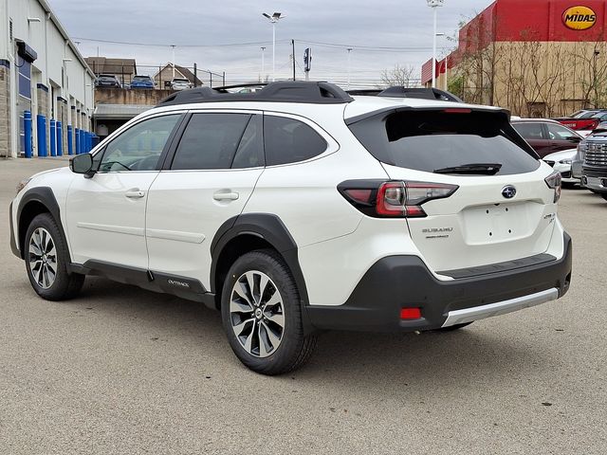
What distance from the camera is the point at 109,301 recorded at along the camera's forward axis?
6273mm

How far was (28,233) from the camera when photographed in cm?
638

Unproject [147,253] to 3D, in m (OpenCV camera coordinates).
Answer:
(-1.13, 0.19, 5.11)

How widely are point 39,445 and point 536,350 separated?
10.8 ft

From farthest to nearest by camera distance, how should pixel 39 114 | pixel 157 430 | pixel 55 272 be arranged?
pixel 39 114 > pixel 55 272 > pixel 157 430

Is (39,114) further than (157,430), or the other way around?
(39,114)

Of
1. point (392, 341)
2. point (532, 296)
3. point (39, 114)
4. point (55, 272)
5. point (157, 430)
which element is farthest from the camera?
point (39, 114)

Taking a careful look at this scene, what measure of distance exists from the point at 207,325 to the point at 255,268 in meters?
1.41

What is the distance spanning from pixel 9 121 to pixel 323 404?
2870 centimetres

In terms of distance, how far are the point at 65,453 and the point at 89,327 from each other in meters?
2.23

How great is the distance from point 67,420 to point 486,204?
2553 millimetres

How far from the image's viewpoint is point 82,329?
5363 millimetres

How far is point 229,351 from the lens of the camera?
192 inches

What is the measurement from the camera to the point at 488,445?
3.40 metres

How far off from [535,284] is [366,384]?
1178mm

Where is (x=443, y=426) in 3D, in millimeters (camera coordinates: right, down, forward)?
(719, 1022, 3637)

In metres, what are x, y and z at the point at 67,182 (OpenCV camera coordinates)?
(-1.99, -0.38, 5.96)

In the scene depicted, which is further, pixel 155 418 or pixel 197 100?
pixel 197 100

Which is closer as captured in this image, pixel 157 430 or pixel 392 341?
pixel 157 430

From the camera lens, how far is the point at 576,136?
66.7ft

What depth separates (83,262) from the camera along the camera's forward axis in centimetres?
579

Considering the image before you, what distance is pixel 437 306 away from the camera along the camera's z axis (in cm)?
378

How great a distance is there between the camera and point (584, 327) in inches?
217
